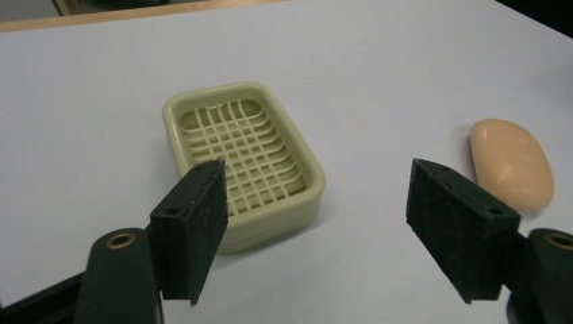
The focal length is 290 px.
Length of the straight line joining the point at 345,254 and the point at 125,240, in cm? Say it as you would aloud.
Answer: fifteen centimetres
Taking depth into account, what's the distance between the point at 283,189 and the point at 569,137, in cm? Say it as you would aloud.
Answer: thirty centimetres
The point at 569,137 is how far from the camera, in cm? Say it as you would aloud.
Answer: twenty-nine centimetres
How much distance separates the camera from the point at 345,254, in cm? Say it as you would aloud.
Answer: nineteen centimetres
